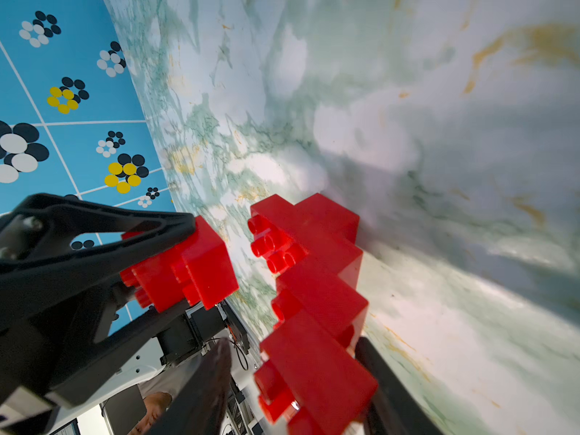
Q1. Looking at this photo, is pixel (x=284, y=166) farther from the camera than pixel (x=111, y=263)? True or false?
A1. true

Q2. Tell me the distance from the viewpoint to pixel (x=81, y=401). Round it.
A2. ~5 inches

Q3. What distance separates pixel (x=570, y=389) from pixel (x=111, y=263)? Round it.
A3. ~7 inches

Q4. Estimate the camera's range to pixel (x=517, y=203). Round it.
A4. ~3 inches

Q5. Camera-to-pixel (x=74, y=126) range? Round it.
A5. ~20 inches

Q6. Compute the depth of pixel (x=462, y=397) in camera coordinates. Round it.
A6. ~4 inches

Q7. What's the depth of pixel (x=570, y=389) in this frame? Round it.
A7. ~3 inches

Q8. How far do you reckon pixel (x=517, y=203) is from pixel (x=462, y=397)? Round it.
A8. ~4 inches

